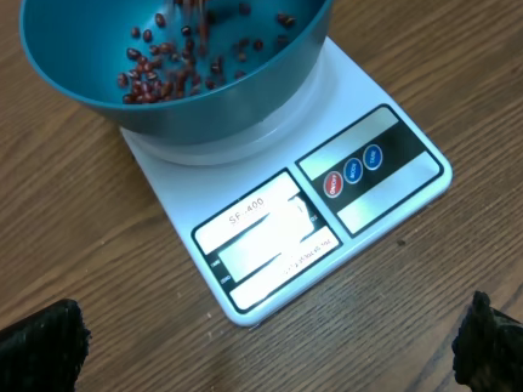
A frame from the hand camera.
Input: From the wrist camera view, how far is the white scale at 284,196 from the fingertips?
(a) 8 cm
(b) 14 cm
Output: (b) 14 cm
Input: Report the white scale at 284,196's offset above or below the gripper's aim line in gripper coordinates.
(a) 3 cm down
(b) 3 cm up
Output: (a) 3 cm down
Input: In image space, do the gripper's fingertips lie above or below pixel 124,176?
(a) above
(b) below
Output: (b) below
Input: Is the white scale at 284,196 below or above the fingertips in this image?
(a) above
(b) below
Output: (a) above
